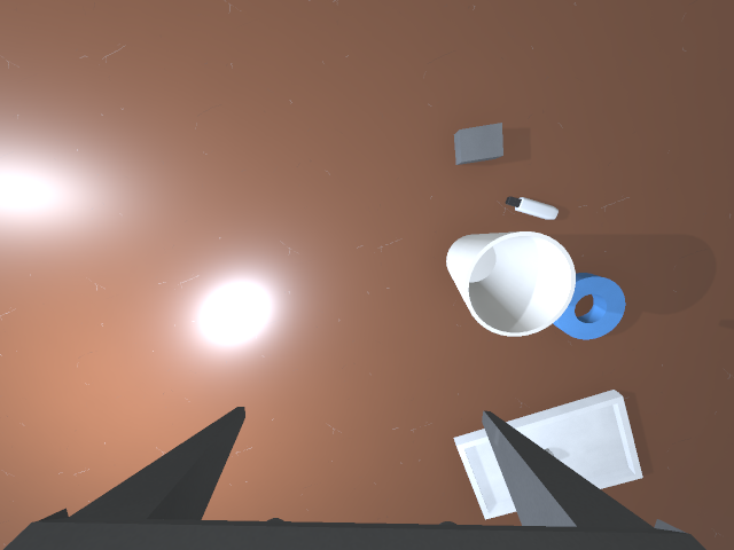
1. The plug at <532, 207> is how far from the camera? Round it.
The camera is separated from the plug at <532, 207> by 12 inches.
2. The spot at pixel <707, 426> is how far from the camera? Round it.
The camera is separated from the spot at pixel <707, 426> by 14 inches.
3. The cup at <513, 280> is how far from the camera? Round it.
The camera is separated from the cup at <513, 280> by 11 inches.
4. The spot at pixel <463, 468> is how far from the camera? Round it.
The camera is separated from the spot at pixel <463, 468> by 15 inches.
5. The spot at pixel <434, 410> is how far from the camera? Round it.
The camera is separated from the spot at pixel <434, 410> by 14 inches.
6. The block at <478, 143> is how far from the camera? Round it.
The camera is separated from the block at <478, 143> by 11 inches.
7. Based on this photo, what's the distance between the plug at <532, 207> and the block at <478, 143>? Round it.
The straight-line distance between the plug at <532, 207> and the block at <478, 143> is 3 inches.
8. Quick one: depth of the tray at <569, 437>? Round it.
Measured from the camera, the tray at <569, 437> is 14 inches away.
